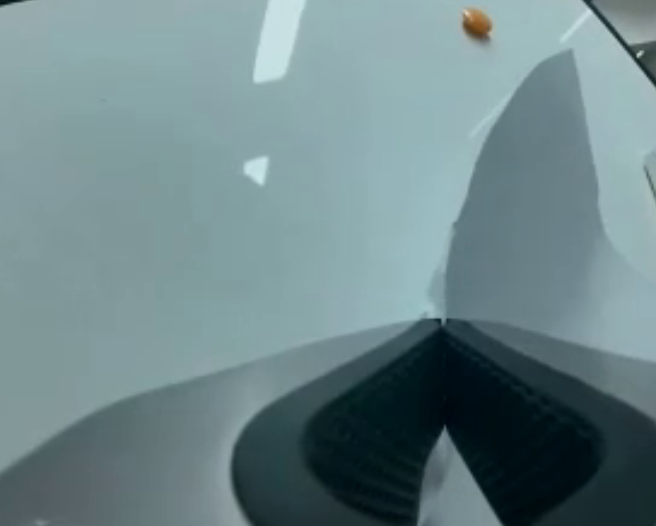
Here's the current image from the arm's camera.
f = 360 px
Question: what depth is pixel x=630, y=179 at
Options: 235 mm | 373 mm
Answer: 235 mm

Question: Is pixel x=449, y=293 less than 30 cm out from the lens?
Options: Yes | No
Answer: Yes

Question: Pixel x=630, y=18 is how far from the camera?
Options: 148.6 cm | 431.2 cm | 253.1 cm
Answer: 148.6 cm

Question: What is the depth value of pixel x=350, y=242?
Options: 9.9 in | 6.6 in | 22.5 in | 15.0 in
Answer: 6.6 in

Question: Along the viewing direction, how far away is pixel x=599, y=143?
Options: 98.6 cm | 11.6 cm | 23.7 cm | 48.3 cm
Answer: 23.7 cm

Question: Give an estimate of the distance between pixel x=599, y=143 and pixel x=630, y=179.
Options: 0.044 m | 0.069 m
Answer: 0.044 m

